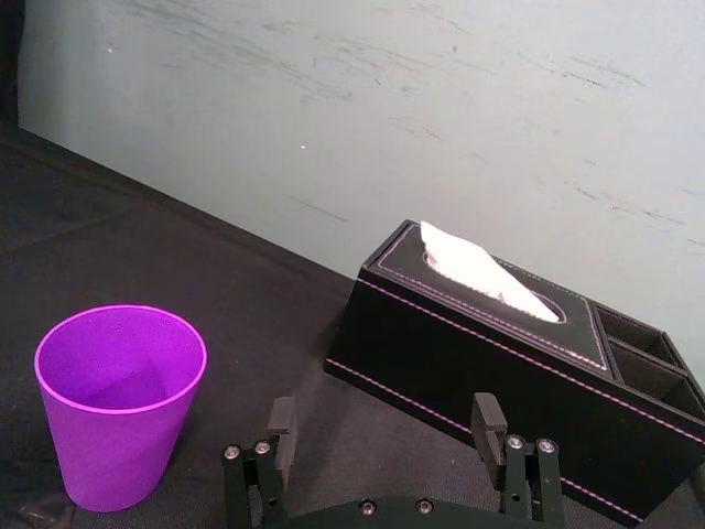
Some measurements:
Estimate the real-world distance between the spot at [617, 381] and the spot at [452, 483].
4.8 inches
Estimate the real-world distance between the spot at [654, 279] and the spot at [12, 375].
28.5 inches
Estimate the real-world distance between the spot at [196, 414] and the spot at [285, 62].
22.9 inches
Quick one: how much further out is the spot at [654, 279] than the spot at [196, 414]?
13.7 inches
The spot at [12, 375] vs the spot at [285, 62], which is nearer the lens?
the spot at [12, 375]
